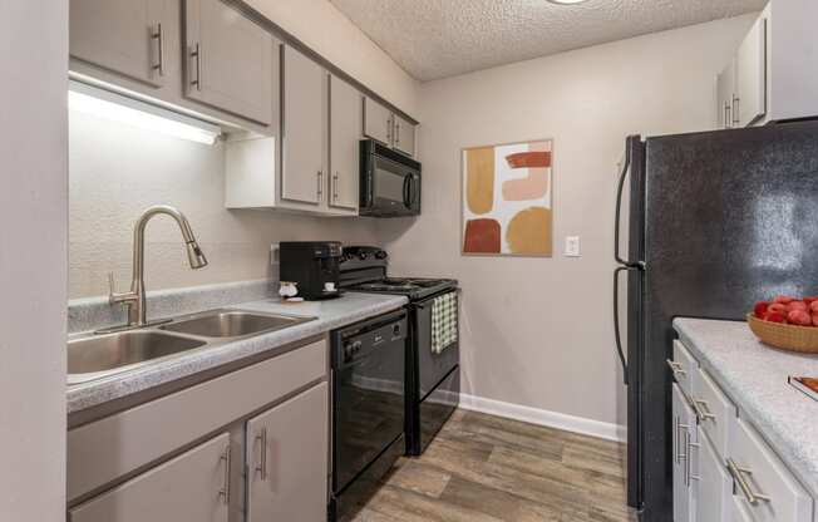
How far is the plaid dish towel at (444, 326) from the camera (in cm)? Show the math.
Edges: (444, 293), (443, 350)
True span ≈ 36.6 cm
Span in pixels = √((444 - 443)² + (350 - 293)²) = 57 px
Focal length ≈ 380 px
Depth = focal length × true span / span in pixels = 380 × 36.6 / 57 = 244.0 cm
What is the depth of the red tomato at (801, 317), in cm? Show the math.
Edges: (787, 316), (811, 318)
True span ≈ 6.4 cm
Span in pixels = √((811 - 787)² + (318 - 316)²) = 24 px
Depth = focal length × true span / span in pixels = 380 × 6.4 / 24 = 101.3 cm
